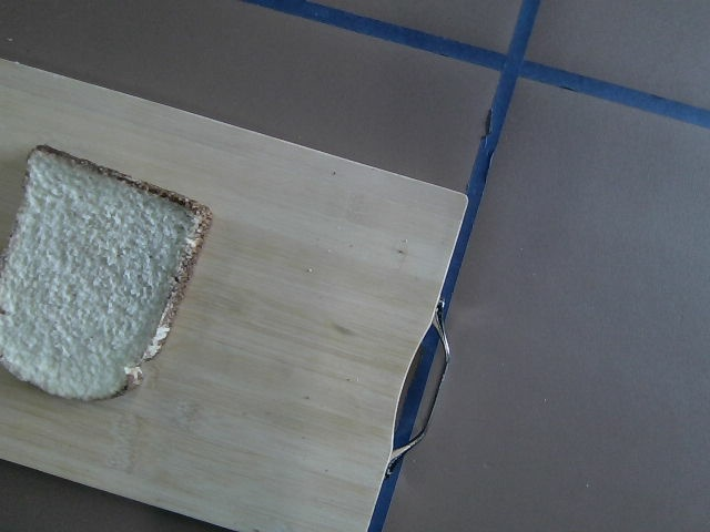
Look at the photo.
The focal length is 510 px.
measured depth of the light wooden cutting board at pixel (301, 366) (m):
0.316
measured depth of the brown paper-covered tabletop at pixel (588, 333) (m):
0.323
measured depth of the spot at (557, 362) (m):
0.324
